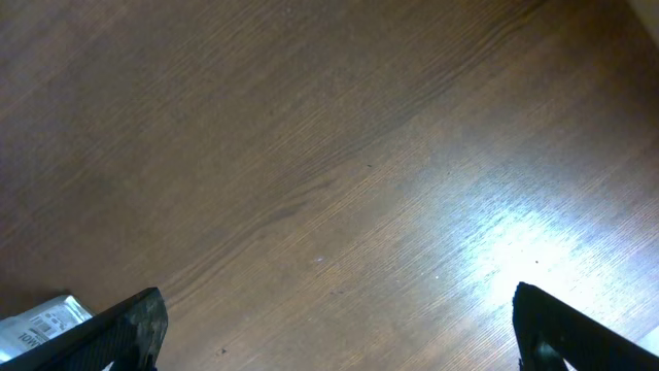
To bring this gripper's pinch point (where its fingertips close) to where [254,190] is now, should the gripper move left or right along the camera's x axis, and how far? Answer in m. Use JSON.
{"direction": "left", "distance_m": 0.079}

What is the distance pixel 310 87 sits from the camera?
1.182ft

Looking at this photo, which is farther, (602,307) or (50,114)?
(602,307)

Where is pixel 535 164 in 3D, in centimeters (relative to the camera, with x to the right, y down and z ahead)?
(23.6, -2.2, 37.4)

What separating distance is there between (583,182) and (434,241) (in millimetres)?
184

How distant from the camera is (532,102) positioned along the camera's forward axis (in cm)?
36.8

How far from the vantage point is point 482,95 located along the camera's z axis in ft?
1.20

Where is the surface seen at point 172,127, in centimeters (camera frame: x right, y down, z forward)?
(-16.7, -6.2, 36.0)

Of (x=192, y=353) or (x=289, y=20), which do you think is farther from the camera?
(x=192, y=353)

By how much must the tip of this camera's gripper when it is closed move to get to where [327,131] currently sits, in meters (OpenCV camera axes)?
(0.002, -0.092, 0.270)

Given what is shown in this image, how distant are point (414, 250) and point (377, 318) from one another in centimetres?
9.0

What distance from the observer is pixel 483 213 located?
0.38 m

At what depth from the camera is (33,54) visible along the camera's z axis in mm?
350

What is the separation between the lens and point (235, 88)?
1.176ft

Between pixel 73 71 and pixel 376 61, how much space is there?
1.062 ft

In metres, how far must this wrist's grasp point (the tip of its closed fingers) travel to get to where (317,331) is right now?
0.32

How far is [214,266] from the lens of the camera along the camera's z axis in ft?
1.23

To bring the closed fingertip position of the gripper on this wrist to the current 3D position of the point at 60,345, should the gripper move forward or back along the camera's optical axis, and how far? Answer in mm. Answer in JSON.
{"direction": "back", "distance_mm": 30}

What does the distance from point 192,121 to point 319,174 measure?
150 millimetres

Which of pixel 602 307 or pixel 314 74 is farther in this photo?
pixel 602 307

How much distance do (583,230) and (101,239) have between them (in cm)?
54.7

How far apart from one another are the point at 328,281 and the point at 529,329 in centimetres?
31.0

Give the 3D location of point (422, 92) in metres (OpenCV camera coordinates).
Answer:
(0.105, -0.100, 0.364)

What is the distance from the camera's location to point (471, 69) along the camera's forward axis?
36.3 cm

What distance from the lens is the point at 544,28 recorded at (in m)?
0.36
